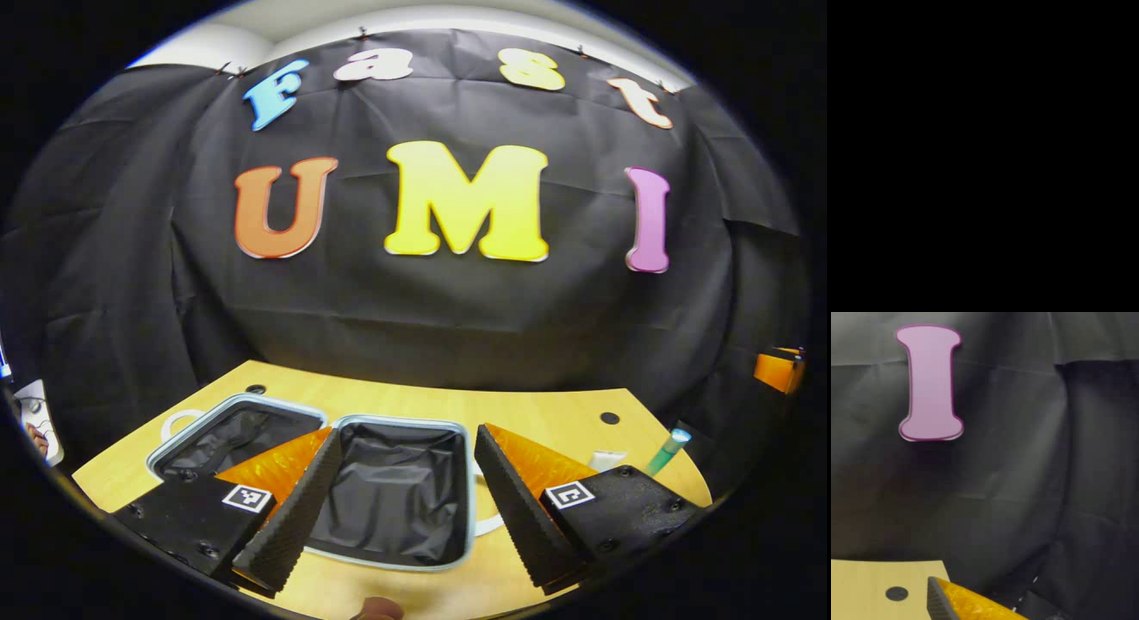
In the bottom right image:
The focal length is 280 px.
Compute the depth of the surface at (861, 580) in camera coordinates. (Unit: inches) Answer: 23.5in.
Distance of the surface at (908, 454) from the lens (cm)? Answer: 66.7cm.
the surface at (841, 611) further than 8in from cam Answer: Yes.
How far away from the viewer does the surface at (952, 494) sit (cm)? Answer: 72.7cm.
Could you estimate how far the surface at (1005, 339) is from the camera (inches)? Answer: 28.3in.
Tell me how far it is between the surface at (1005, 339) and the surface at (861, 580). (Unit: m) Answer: 0.834m.
